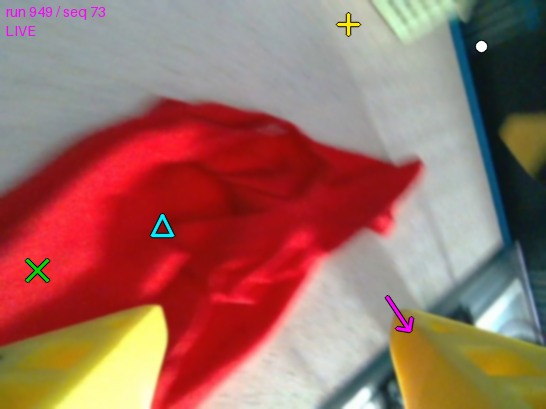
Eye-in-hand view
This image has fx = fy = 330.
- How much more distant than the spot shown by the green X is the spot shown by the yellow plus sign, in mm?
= 220
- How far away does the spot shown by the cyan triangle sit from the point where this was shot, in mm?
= 241
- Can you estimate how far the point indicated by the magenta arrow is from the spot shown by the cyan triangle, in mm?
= 197
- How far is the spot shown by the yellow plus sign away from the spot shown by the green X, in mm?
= 407
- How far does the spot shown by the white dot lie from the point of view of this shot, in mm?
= 558
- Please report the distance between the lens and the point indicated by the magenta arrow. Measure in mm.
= 81
